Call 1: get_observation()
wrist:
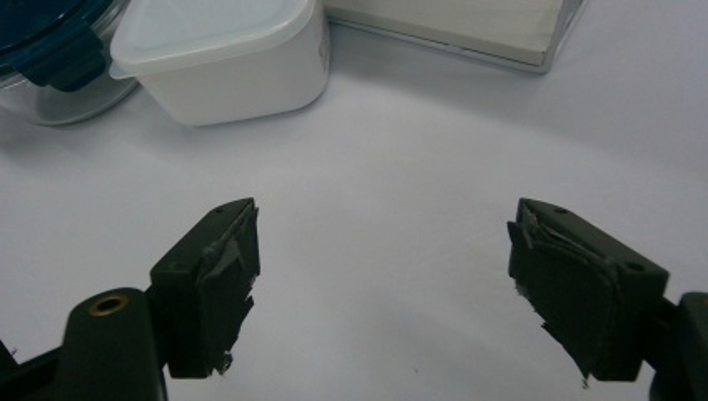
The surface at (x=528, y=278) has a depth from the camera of 8.8 cm.
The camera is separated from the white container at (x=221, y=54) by 19.5 cm.
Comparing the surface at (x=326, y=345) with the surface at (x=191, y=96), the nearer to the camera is the surface at (x=326, y=345).
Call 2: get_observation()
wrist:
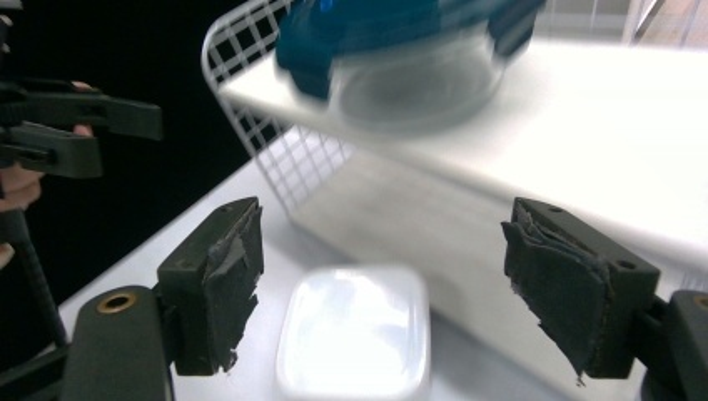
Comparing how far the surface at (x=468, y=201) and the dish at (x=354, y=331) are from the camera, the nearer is the dish at (x=354, y=331).
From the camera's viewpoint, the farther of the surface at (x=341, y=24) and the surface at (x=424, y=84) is the surface at (x=424, y=84).
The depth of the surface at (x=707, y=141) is 17.0 cm.
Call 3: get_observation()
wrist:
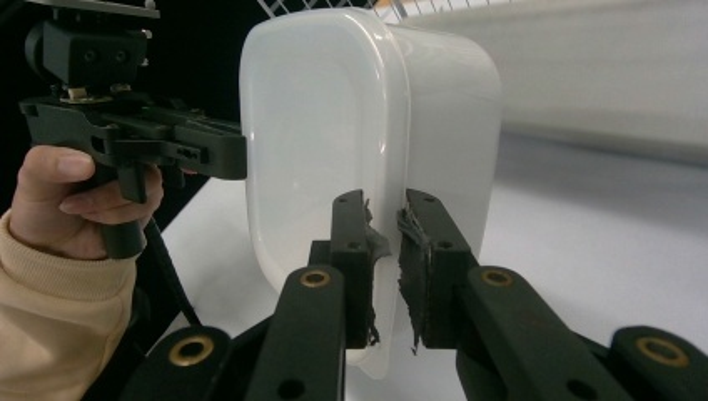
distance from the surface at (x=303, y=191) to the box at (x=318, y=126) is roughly 3.6 cm
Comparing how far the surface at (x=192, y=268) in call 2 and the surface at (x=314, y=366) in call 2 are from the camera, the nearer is the surface at (x=192, y=268) in call 2.
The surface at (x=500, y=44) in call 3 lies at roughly 34.0 cm from the camera.
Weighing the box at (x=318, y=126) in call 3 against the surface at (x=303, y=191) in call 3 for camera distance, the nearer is the box at (x=318, y=126) in call 3.
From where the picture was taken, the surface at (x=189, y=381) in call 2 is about 37.2 cm away.
